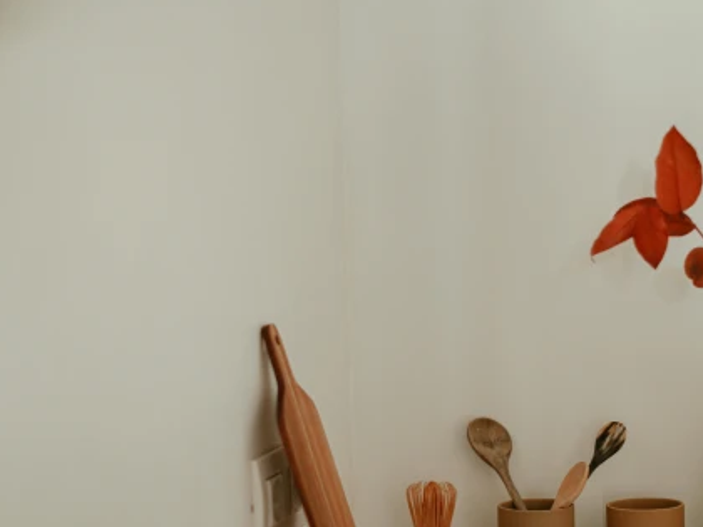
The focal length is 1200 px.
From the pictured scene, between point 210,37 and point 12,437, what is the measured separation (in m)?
0.49

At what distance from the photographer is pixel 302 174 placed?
4.59 feet

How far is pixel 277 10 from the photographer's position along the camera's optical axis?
132 cm

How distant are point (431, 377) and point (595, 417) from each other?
0.71 feet

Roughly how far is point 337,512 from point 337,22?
0.66 m

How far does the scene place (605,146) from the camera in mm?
1509

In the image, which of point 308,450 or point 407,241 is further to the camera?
point 407,241

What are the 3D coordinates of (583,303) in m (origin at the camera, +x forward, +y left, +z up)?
(1.51, -0.29, -0.05)

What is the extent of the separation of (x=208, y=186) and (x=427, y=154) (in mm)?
522

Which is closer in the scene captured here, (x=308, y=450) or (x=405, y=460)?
(x=308, y=450)

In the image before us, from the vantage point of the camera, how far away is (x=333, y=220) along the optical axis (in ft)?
5.02

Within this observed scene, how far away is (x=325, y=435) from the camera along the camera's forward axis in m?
1.35

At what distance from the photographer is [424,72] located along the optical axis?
5.13 feet

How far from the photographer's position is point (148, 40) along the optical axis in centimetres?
97

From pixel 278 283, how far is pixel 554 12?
53 cm

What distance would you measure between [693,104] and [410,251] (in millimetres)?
400

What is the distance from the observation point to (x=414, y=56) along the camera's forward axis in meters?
1.56

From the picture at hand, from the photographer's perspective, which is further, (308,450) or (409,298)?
(409,298)

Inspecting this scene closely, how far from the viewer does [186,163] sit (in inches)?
41.2

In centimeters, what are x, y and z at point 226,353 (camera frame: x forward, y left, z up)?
(113, 12, -8)

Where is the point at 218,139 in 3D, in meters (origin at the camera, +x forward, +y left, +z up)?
(1.12, 0.12, 0.12)
